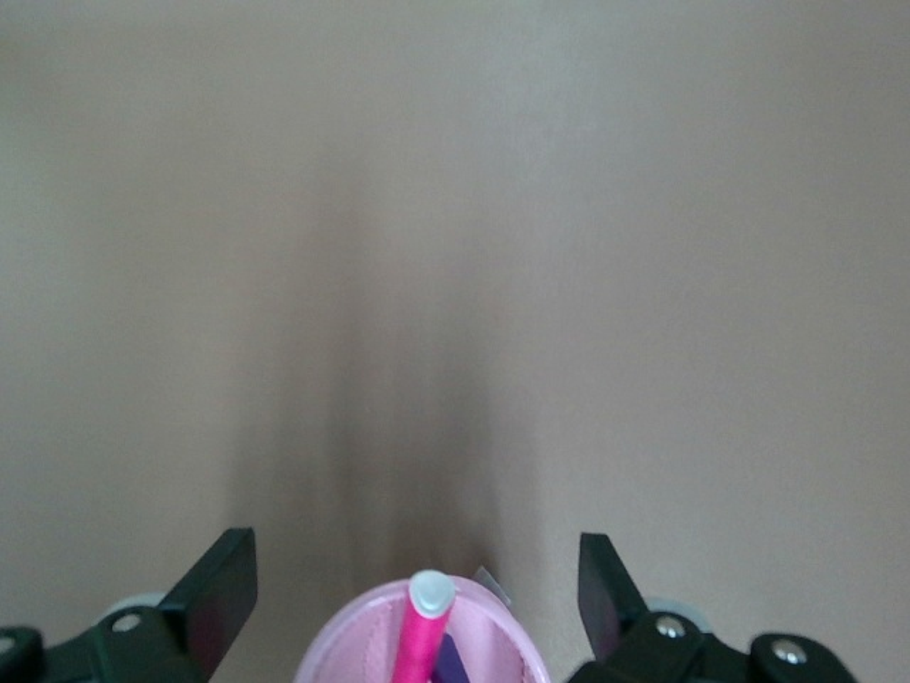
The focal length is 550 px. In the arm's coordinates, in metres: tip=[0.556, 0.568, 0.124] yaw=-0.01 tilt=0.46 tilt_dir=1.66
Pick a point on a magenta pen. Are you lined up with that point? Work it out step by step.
Magenta pen: at (424, 626)
Going straight down, the gripper lands at: (450, 542)
Gap right in the picture ~ -0.002 m
Gap up in the picture ~ -0.026 m
Picture right, in the arm's axes = (cos(yaw), sin(yaw)) = (cos(-0.01), sin(-0.01)) = (1.000, -0.010)
Picture up, in the arm's axes = (-sin(yaw), cos(yaw)) = (0.010, 1.000)
Move = gap right * picture right + gap up * picture up = -0.002 * (1.000, -0.010) + (-0.026) * (0.010, 1.000) = (-0.002, -0.026) m
Target = tip + move = (0.556, 0.568) + (-0.002, -0.026) = (0.554, 0.542) m
Length of the move = sqrt((-0.002)**2 + (-0.026)**2) = 0.026 m
Lined up (within 0.02 m)? 0.026 >= 0.02, so no
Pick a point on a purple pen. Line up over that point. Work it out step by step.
Purple pen: at (452, 656)
Going straight down, the gripper lands at: (450, 542)
Gap right in the picture ~ 0.005 m
Gap up in the picture ~ -0.039 m
Picture right, in the arm's axes = (cos(yaw), sin(yaw)) = (cos(-0.01), sin(-0.01)) = (1.000, -0.010)
Picture up, in the arm's axes = (-sin(yaw), cos(yaw)) = (0.010, 1.000)
Move = gap right * picture right + gap up * picture up = 0.005 * (1.000, -0.010) + (-0.039) * (0.010, 1.000) = (0.005, -0.039) m
Target = tip + move = (0.556, 0.568) + (0.005, -0.039) = (0.561, 0.529) m
Length of the move = sqrt(0.005**2 + (-0.039)**2) = 0.039 m
Lined up already (within 0.02 m)? 0.039 >= 0.02, so no
